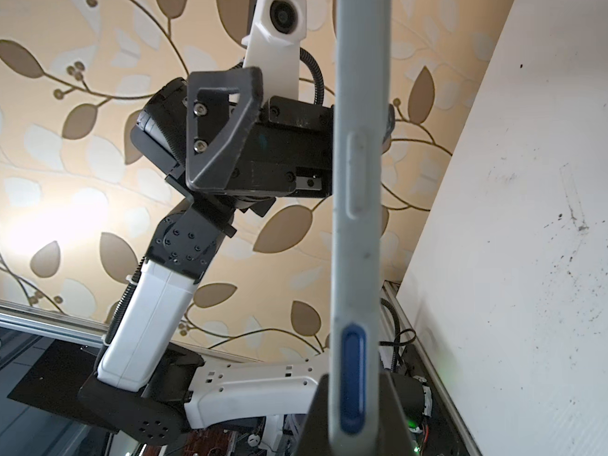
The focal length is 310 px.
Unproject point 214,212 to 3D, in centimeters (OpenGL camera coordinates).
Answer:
(-8.2, 1.5, -31.3)

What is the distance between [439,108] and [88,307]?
2.816 feet

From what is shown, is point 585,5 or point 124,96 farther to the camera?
point 124,96

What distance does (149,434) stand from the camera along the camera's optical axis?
0.42 meters

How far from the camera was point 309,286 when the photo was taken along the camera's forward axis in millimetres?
742

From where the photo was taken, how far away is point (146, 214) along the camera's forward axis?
0.69m

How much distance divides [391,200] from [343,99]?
654 mm

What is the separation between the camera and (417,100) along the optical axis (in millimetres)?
630

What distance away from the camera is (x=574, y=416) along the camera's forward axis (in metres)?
0.25

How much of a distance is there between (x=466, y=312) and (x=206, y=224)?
36.1 centimetres

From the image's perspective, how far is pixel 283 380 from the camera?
0.43 m

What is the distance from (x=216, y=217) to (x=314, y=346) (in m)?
0.57

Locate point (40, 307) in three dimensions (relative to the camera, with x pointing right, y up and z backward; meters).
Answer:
(-0.541, -0.153, -0.747)

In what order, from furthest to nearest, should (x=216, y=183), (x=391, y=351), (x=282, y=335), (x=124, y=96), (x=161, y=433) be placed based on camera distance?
1. (x=282, y=335)
2. (x=124, y=96)
3. (x=391, y=351)
4. (x=161, y=433)
5. (x=216, y=183)

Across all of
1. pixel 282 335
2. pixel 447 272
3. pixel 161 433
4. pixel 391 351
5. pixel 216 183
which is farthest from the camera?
pixel 282 335

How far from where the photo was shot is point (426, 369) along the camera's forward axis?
1.562 feet

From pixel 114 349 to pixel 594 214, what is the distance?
1.682ft

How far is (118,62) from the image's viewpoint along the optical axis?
2.010ft

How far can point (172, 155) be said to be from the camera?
289 mm

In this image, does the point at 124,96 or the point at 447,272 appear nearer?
the point at 447,272

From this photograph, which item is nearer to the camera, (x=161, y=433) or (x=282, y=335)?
(x=161, y=433)

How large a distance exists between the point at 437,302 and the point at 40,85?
2.580 feet

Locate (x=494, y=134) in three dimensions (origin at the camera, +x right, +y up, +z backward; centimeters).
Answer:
(30.9, 14.2, -46.0)
